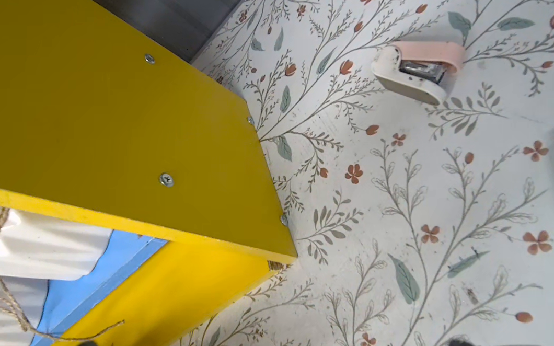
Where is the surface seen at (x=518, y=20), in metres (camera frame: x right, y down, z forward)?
(0.179, -0.105, 0.256)

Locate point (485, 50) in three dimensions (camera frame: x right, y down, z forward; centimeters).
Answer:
(15.9, -8.8, 26.5)

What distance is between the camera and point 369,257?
280mm

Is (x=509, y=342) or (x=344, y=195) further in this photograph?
(x=344, y=195)

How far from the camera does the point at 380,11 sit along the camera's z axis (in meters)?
0.34

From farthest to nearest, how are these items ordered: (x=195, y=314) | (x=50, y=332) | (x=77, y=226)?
(x=195, y=314)
(x=50, y=332)
(x=77, y=226)

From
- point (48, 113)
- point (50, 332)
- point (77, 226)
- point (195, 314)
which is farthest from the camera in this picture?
point (195, 314)

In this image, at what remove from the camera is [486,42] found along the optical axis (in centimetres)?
26.6

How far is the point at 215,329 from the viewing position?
14.44 inches

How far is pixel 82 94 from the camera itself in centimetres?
23.0

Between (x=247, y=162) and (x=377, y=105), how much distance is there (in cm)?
13.3

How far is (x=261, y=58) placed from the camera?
0.44m

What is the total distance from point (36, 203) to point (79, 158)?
0.119 feet

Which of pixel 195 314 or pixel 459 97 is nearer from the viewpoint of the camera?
pixel 459 97

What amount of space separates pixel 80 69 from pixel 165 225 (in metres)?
0.12

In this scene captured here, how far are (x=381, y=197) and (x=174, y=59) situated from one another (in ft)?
0.78

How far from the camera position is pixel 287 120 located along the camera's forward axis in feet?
1.25

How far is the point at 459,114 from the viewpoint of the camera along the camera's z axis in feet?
0.87

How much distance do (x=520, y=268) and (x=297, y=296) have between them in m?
0.17

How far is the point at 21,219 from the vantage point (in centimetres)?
21.9

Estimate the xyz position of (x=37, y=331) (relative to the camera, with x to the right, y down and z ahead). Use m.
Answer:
(-0.188, 0.115, 0.281)

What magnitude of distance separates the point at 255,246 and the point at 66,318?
154mm

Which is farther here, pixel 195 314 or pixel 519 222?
pixel 195 314
